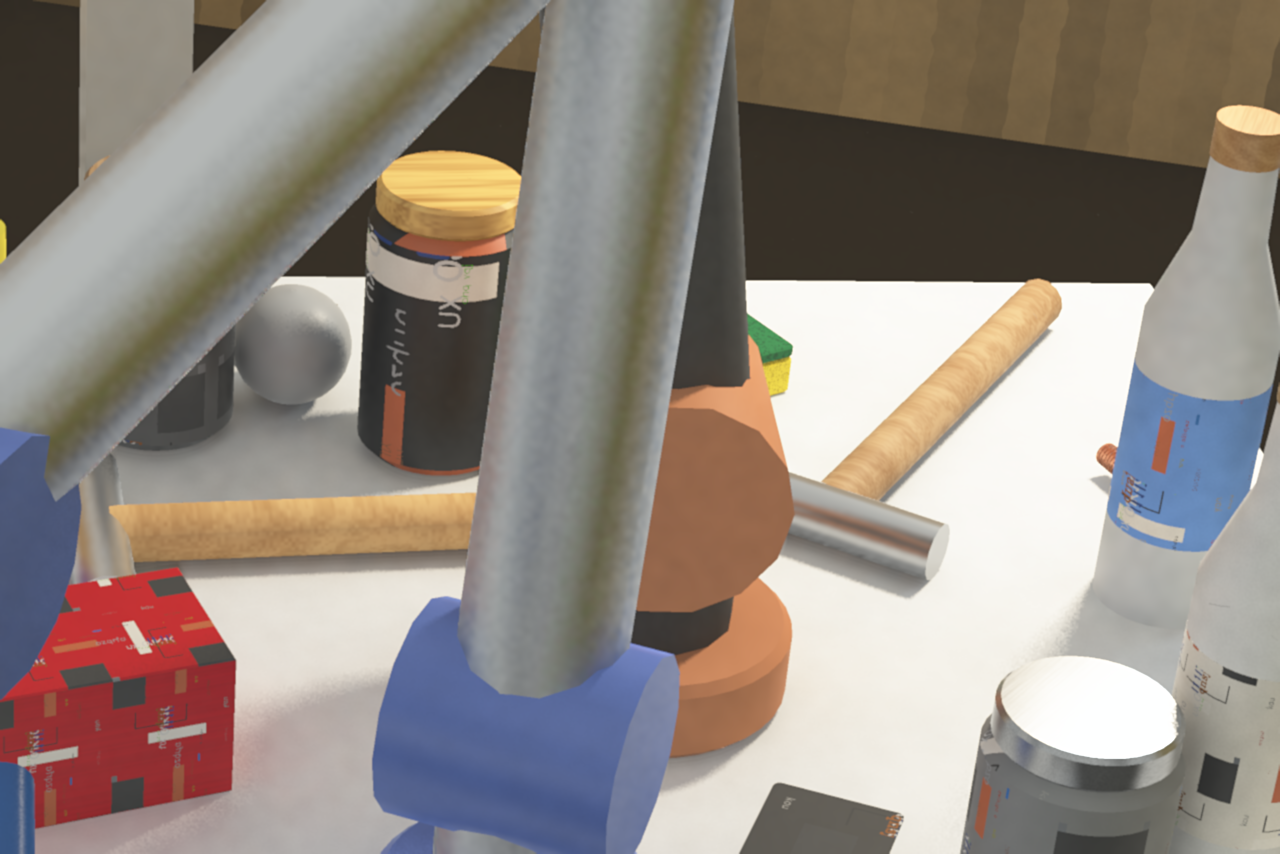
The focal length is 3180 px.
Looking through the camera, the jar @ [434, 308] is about 1.4m away.
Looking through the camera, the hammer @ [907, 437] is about 1.5m away.
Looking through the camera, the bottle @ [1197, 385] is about 1.3m away.
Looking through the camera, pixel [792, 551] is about 1.4m away.
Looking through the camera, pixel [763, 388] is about 1.3m away.
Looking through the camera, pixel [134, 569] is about 1.3m away.
